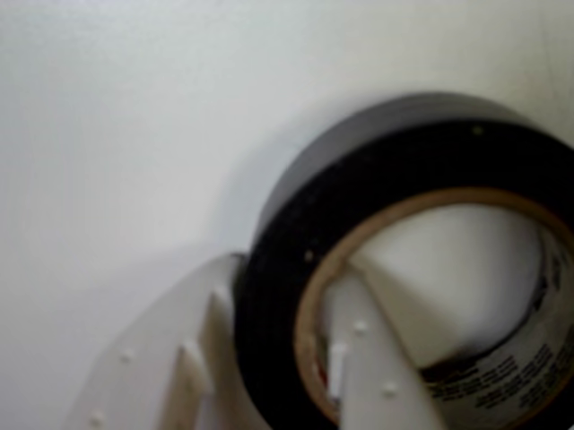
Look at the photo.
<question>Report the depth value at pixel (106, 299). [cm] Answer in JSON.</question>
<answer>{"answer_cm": 11.1}</answer>
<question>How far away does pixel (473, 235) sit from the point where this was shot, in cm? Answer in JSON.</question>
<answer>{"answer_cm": 10.5}</answer>
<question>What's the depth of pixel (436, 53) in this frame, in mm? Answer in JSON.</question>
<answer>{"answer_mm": 88}</answer>
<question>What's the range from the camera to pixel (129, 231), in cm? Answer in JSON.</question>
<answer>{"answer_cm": 10.5}</answer>
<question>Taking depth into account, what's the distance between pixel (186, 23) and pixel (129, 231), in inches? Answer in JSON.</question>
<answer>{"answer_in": 3.6}</answer>
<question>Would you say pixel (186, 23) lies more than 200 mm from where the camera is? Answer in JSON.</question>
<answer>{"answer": false}</answer>
